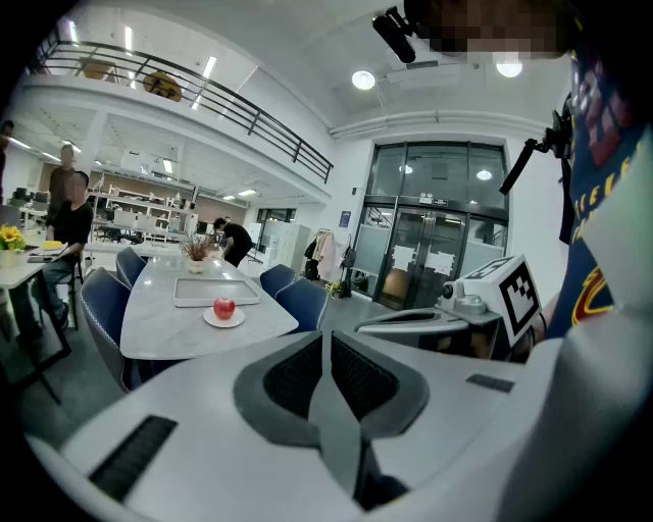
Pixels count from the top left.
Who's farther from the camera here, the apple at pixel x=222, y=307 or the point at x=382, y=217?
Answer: point at x=382, y=217
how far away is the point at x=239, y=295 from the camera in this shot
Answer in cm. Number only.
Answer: 72
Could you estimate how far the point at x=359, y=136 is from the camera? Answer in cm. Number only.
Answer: 398
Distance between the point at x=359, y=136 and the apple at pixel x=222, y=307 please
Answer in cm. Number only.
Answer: 551
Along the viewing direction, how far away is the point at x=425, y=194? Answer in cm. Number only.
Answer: 315
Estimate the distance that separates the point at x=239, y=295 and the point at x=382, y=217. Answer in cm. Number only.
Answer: 389
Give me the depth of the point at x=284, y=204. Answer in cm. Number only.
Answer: 545
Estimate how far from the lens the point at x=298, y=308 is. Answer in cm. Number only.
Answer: 97
